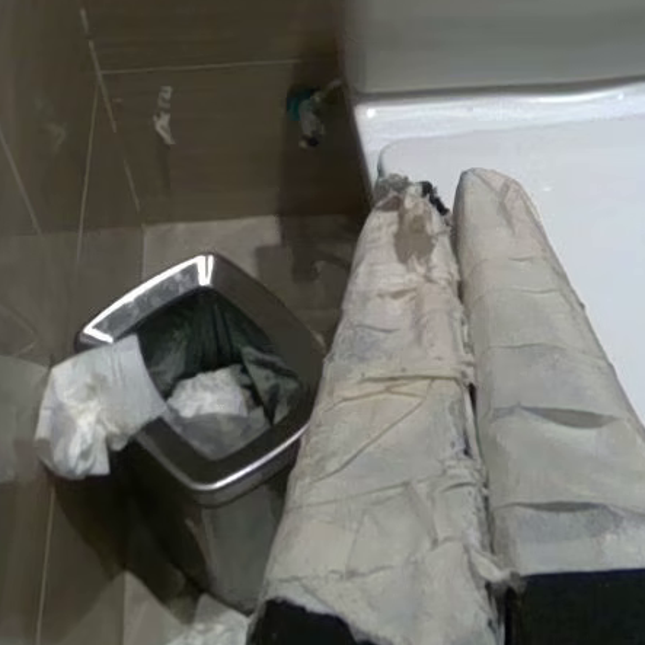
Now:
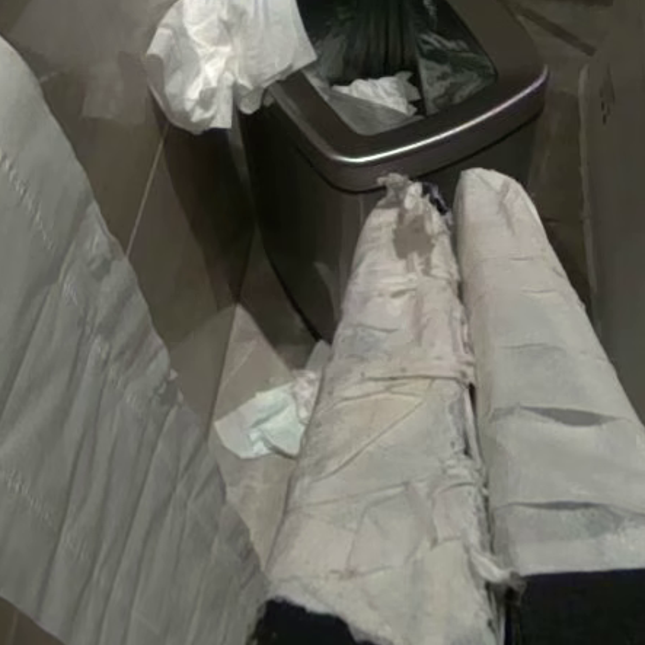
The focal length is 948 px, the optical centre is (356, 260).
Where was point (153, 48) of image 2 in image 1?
[40, 432]
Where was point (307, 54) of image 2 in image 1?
[161, 405]
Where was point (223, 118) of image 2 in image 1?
[100, 464]
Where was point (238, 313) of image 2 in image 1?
[127, 579]
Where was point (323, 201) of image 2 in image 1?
[189, 510]
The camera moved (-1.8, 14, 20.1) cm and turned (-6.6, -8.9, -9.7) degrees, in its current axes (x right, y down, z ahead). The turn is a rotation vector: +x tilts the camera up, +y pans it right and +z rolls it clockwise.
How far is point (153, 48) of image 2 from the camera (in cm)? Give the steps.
Match in image 1: (40, 432)
Lens distortion: small
Without the rotation = (40, 432) rotated by (6.6, 8.9, 9.7) degrees = (185, 276)
Shift in y = 276 - 48 = 228 px
Pixels from centre = 276 - 260 = 16 px
Depth = (focal length * move down - pixels from centre * move ahead) / shift = (948 * 14 - 16 * 20.1) / 228 = (13272 - 321.6) / 228 = 12950.4 / 228 = 56.8 cm
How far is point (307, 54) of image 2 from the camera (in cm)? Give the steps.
Match in image 1: (161, 405)
Lens distortion: small
Without the rotation = (161, 405) rotated by (6.6, 8.9, 9.7) degrees = (300, 272)
Shift in y = 272 - 54 = 218 px
Pixels from centre = 272 - 260 = 12 px
Depth = (focal length * move down - pixels from centre * move ahead) / shift = (948 * 14 - 12 * 20.1) / 218 = (13272 - 241.2) / 218 = 13030.8 / 218 = 59.8 cm
